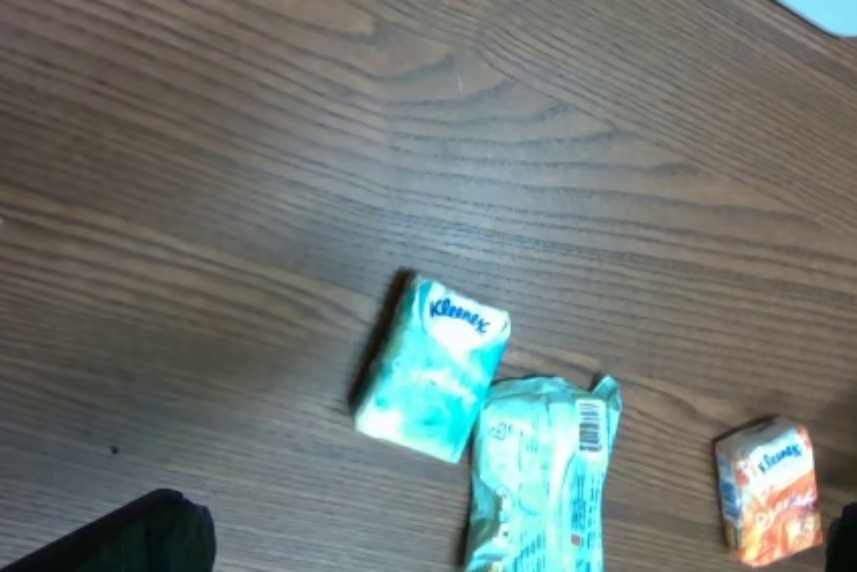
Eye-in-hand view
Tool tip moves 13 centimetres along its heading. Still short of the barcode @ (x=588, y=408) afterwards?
yes

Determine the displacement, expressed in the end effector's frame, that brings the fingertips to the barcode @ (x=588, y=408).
3.8 centimetres right, 12.3 centimetres down, 20.1 centimetres forward

